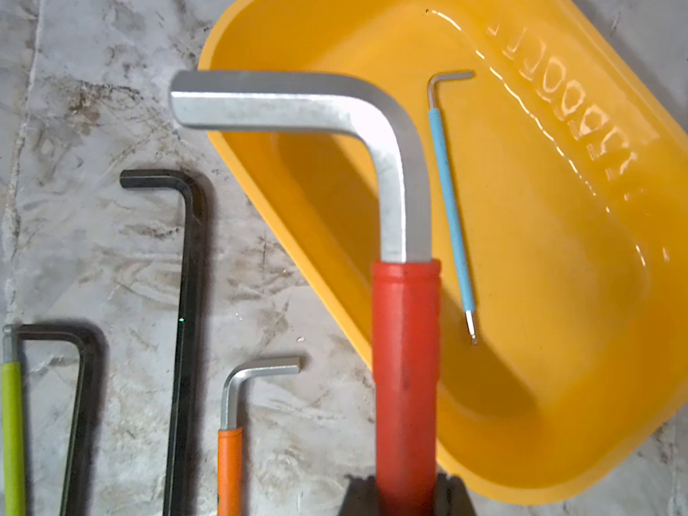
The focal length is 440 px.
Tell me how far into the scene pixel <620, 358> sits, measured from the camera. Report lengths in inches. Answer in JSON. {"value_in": 8.2}
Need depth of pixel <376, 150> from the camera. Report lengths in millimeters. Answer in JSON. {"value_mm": 83}
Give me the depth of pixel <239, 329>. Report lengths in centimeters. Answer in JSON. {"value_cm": 25.5}
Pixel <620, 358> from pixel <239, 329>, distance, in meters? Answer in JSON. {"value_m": 0.202}
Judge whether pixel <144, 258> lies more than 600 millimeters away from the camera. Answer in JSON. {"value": false}
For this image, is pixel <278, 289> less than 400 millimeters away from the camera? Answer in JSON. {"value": true}
